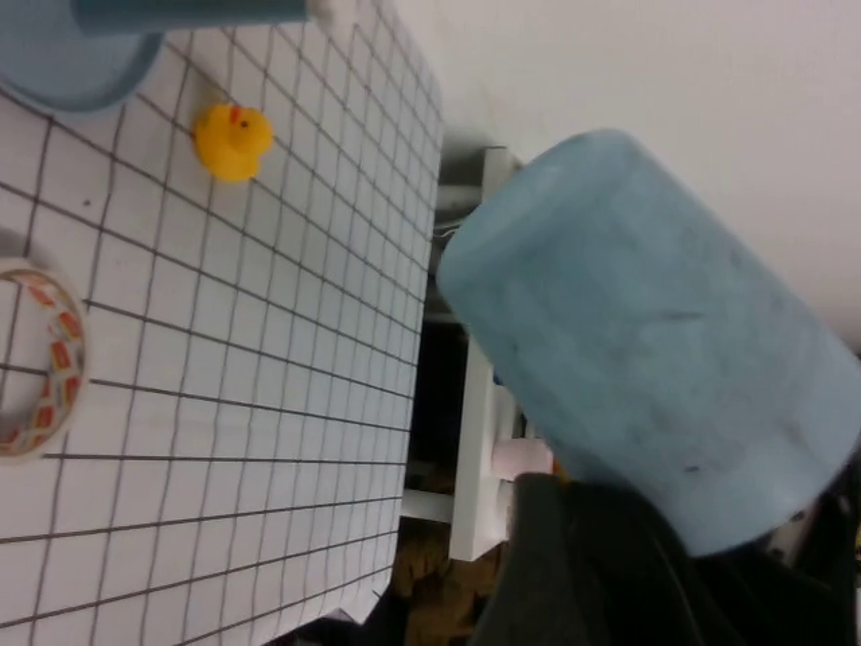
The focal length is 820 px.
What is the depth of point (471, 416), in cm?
109.0
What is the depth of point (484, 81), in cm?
98.9
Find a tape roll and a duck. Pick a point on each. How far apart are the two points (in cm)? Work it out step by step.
Tape roll: pixel (34, 431), depth ≈ 36.7 cm
Duck: pixel (232, 133), depth ≈ 48.3 cm
Offset in the image plane ≈ 17.1 cm
Depth offset = 48.3 - 36.7 = 11.6 cm
Straight-line distance = √(offset in the image plane² + depth offset²) = √(17.1² + 11.6²) = 20.7 cm
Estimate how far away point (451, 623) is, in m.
1.418
